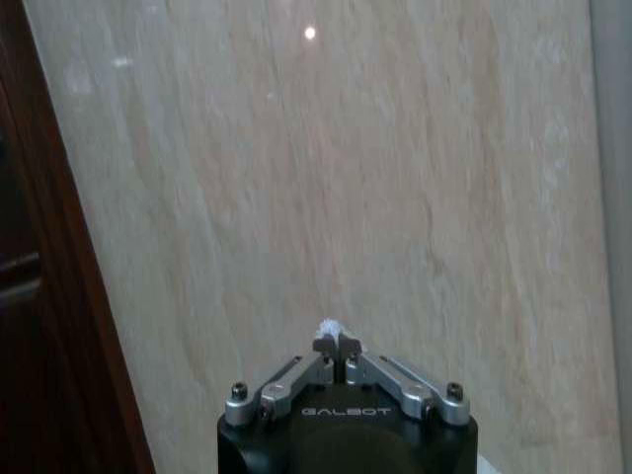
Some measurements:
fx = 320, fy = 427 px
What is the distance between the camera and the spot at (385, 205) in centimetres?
The spot at (385, 205) sits about 31.3 cm away.

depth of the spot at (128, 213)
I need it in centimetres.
34.4 cm from the camera.

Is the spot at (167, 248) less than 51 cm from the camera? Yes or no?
yes

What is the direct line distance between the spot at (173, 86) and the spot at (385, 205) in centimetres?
approx 23.4 cm

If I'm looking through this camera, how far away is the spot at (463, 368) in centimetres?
It's roughly 32.4 cm from the lens.

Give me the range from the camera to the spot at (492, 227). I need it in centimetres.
Estimated at 30.3 cm.

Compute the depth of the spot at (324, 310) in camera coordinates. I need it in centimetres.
About 33.4 cm from the camera.

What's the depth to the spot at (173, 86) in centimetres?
Estimated at 32.0 cm.

